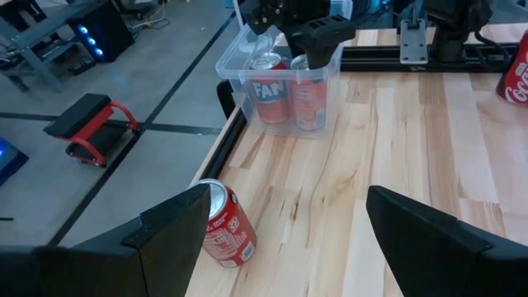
Looking down the gripper's axis, the fingertips are behind the red soda can @ (x=308, y=89) by 12.4 inches.
With respect to the gripper tips, the lateral displacement of the red soda can @ (x=308, y=89) is 2.1 inches to the right.
In the gripper's frame, the red soda can @ (x=308, y=89) sits relative to its pointing line, up or down, at 0.2 inches up.
